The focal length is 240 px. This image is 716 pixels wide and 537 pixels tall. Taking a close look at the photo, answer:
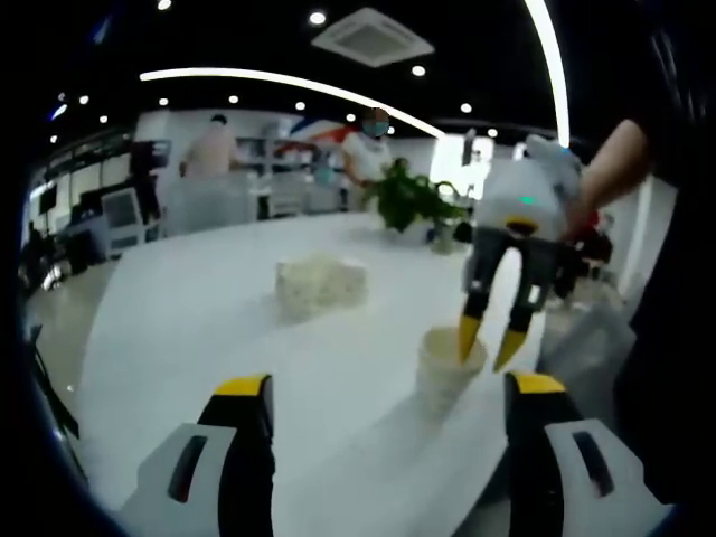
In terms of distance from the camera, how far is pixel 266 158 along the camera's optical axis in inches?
162.57

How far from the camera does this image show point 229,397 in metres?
0.07

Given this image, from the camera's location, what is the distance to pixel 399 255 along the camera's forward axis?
0.80m

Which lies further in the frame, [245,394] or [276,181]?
[276,181]

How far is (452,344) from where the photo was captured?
253 millimetres

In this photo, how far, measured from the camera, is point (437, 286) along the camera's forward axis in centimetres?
59.9

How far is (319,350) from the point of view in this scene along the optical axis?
0.33 meters

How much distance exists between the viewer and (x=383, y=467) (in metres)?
0.18

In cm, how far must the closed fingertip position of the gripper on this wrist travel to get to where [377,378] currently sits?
19.3

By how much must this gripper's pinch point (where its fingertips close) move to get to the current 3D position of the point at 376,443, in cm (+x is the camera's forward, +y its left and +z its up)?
(8.1, 0.4, -12.7)

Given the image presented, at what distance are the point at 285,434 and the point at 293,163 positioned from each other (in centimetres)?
541.4

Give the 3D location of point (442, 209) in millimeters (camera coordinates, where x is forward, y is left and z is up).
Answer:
(829, -217, 239)

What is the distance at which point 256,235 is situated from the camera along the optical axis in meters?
0.83

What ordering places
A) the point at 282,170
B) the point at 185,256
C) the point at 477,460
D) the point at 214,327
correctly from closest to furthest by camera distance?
1. the point at 477,460
2. the point at 214,327
3. the point at 185,256
4. the point at 282,170

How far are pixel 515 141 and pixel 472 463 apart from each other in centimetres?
563.7

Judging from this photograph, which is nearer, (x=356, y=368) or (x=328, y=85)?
(x=356, y=368)

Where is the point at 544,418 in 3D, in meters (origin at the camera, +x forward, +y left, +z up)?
(0.064, -0.062, -0.056)

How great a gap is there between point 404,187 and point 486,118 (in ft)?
15.15

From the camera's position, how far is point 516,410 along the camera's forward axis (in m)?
0.08

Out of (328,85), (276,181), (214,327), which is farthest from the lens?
(328,85)

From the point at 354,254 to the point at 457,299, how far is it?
1.171 feet

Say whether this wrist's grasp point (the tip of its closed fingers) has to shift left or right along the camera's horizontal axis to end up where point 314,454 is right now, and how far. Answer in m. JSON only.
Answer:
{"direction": "left", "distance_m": 0.065}

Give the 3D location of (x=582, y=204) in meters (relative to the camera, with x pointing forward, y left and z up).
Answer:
(0.126, -0.150, 0.053)

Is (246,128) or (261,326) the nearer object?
(261,326)

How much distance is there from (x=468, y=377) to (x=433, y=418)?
0.08m

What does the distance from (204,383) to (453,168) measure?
5.63m

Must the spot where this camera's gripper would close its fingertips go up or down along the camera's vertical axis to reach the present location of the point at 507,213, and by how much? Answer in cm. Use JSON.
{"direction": "up", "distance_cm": 9.4}
